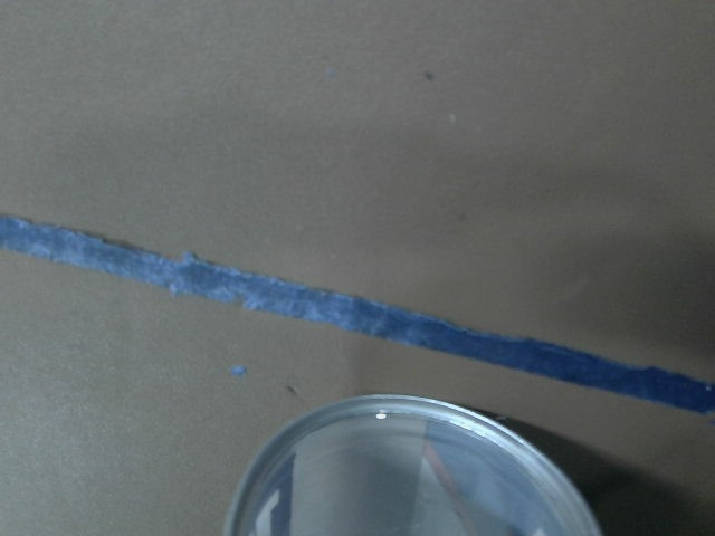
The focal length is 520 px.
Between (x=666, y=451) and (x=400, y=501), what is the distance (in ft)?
0.24

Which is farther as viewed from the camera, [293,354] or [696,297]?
[293,354]

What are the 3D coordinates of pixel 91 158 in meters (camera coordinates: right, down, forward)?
(-0.065, -0.028, 0.127)

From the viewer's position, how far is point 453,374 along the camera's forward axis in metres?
0.13

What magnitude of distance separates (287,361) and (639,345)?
0.285 feet

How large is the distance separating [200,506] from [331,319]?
0.271 ft

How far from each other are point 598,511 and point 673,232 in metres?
0.08

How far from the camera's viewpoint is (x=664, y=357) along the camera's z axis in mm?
123

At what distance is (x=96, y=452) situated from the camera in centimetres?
16.1

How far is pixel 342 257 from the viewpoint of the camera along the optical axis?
0.13 m

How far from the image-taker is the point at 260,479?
0.491ft

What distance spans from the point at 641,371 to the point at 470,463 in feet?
0.16

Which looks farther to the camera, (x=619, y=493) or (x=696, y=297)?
(x=619, y=493)

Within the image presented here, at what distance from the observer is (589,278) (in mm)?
118

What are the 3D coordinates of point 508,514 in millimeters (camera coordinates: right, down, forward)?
(41, 67, 142)

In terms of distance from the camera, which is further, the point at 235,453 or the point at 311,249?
the point at 235,453

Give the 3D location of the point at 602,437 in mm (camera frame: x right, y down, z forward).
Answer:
(63, 43, 135)

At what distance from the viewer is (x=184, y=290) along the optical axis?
134 millimetres

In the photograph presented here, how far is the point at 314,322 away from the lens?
0.13 meters

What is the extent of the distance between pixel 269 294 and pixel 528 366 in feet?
0.22

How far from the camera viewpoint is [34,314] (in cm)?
14.4
